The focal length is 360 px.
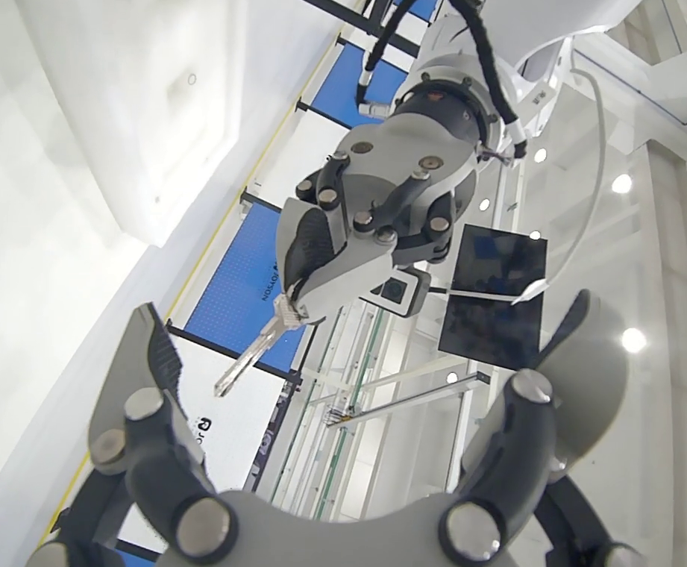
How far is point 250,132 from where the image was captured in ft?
9.538

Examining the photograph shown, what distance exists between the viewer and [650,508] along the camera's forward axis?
2325 millimetres

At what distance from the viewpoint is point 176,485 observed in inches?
2.43

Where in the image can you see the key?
(250,355)

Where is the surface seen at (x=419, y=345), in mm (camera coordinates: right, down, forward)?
(997, 881, 4970)

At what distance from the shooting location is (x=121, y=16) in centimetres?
22.1

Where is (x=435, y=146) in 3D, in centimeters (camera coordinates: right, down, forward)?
(4.7, -7.2, 19.0)

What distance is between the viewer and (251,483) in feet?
8.906

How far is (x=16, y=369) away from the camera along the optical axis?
1.090 feet

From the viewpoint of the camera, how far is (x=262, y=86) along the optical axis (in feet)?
8.930

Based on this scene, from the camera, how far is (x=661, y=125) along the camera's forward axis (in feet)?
12.250

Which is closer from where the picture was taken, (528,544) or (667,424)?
(667,424)

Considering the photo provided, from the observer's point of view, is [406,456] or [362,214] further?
[406,456]

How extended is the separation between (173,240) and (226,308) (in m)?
0.898

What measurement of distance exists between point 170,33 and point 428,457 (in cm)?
491.9

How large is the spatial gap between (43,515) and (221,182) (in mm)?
2401

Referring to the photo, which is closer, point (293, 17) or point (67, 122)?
point (67, 122)

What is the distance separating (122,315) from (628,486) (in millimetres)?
3724
